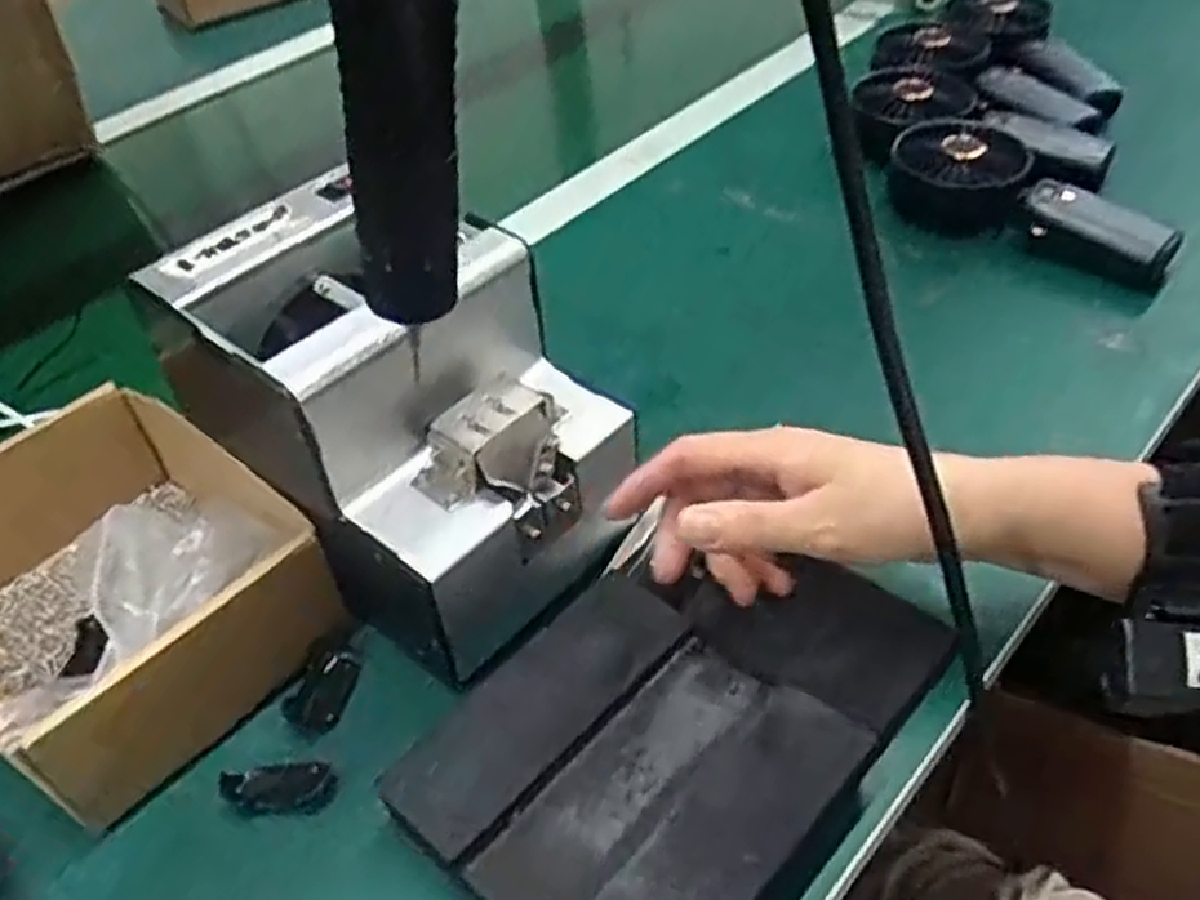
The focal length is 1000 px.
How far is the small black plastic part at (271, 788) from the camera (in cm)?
41.8
